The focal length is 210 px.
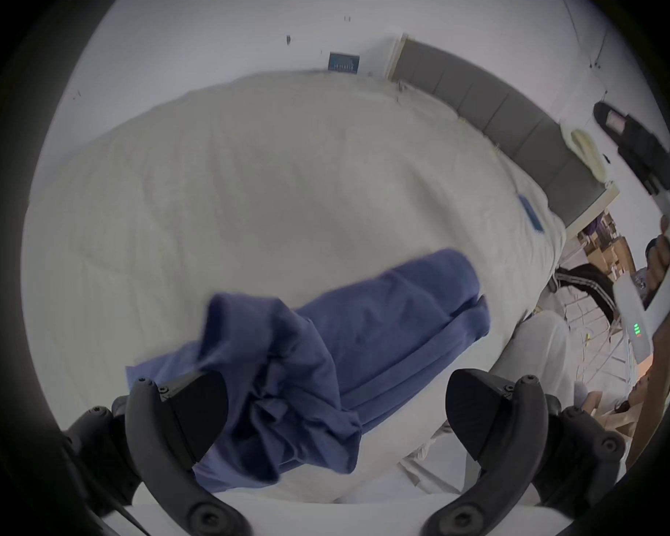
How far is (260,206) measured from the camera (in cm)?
25.6

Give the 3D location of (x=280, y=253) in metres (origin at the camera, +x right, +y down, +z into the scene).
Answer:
(-0.063, -0.017, 0.234)

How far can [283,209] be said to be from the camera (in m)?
0.26

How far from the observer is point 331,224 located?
0.27 m

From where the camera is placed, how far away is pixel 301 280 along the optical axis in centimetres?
22.4

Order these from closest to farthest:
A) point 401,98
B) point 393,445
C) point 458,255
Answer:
1. point 393,445
2. point 458,255
3. point 401,98

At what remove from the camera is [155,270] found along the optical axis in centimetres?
18.9

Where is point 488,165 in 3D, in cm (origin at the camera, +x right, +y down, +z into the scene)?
(48.4, -32.6, 48.2)

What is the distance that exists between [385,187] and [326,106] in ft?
1.10

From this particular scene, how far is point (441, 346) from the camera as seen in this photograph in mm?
190

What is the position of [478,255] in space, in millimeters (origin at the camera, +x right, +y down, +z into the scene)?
(250, -23, 305)

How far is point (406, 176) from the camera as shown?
1.151ft

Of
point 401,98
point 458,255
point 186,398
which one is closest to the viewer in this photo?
point 186,398

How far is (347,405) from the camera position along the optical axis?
6.27 inches

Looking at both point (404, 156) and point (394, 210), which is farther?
point (404, 156)

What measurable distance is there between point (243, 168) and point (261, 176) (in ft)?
0.13

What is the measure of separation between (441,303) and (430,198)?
217 millimetres

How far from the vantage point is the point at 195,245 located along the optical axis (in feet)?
0.70

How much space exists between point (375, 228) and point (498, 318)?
253mm

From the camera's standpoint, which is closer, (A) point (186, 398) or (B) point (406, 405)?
(A) point (186, 398)

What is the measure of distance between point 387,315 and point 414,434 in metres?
0.15

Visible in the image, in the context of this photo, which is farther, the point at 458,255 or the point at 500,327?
the point at 500,327

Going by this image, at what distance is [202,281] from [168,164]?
0.26 metres
